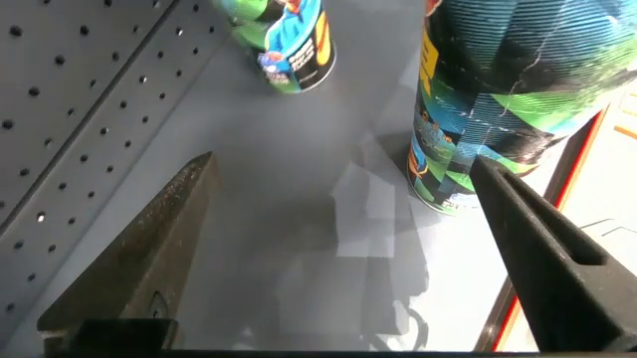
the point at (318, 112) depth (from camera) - 9.7in
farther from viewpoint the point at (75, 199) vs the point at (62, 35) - The point at (75, 199)
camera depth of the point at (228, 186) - 9.6in
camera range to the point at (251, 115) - 10.1in
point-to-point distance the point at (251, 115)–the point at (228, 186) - 2.3in
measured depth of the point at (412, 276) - 7.8in
